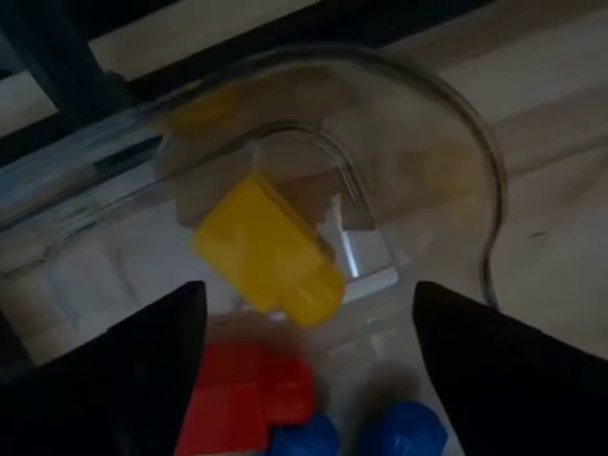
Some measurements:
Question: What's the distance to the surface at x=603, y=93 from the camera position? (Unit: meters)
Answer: The surface at x=603, y=93 sits about 0.162m away.

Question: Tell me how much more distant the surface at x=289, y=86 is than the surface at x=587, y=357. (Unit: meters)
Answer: Estimated 0.089m.

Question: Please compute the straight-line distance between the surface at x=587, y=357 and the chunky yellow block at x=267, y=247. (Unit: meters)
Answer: Around 0.091m.

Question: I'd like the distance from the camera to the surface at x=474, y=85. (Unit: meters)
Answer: The surface at x=474, y=85 sits about 0.160m away.

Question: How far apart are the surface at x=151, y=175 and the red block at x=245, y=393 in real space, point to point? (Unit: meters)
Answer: My estimate is 0.094m.

